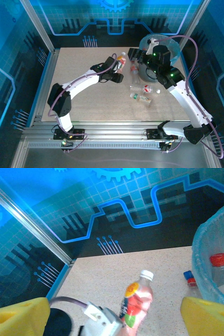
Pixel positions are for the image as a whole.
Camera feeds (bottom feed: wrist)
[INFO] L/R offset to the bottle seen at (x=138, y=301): 0.048m to the right
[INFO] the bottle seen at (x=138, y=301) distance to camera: 0.264m
